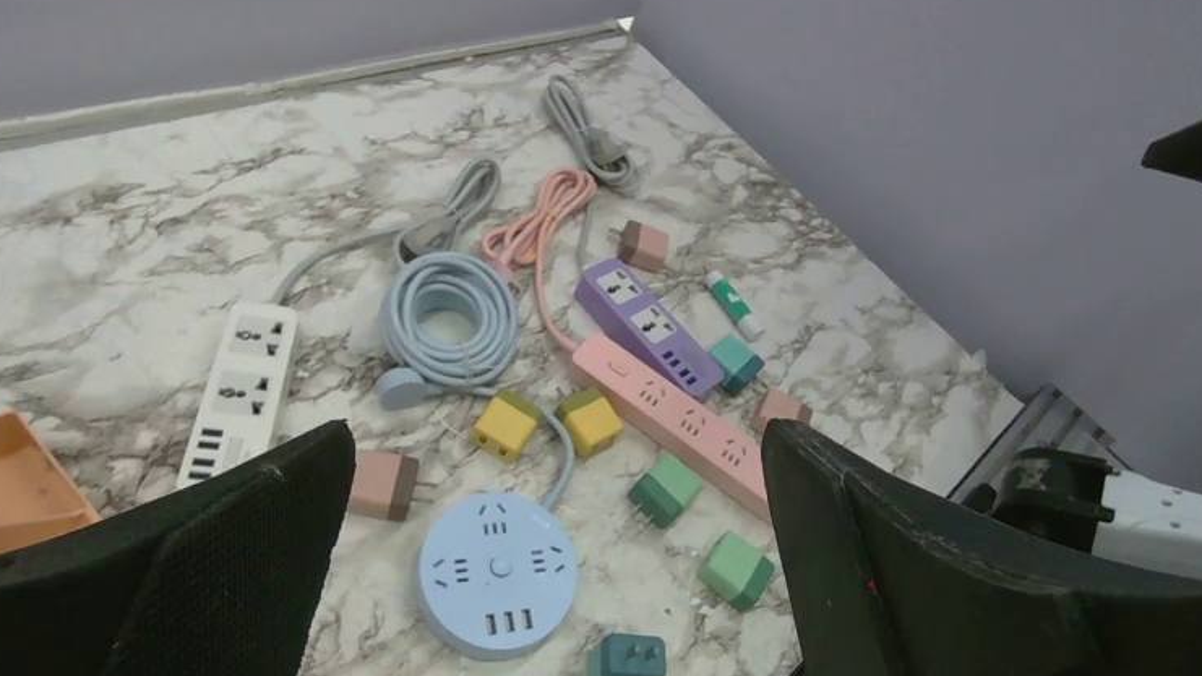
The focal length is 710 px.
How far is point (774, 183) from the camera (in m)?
0.89
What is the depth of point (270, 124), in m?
0.68
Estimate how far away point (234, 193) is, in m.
0.62
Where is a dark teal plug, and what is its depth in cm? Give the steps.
Location: (626, 663)
Edge pixels: (588, 662), (665, 662)
Size in pixels = 665 − 588 = 77 px
Physical size ≈ 5.1 cm
Distance = focal length × physical size / size in pixels = 710 × 5.1 / 77 = 47.0 cm
